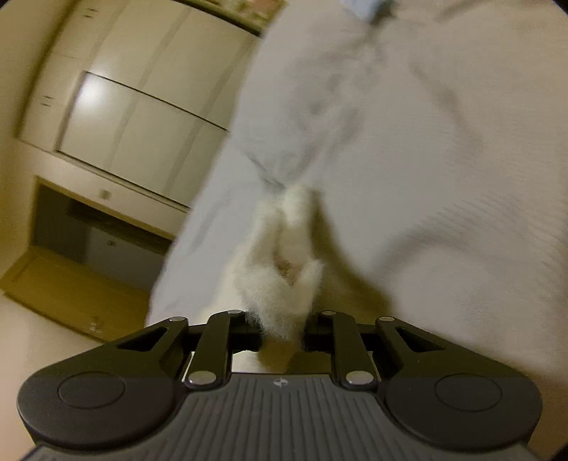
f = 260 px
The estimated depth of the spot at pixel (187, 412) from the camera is four centimetres.
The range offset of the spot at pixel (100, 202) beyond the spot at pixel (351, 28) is one hundred forty-eight centimetres.
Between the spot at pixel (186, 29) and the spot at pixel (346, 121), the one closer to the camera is the spot at pixel (346, 121).
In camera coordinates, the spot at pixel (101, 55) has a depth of one hundred twenty-five centimetres.
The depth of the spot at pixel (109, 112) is one hundred fifty centimetres.
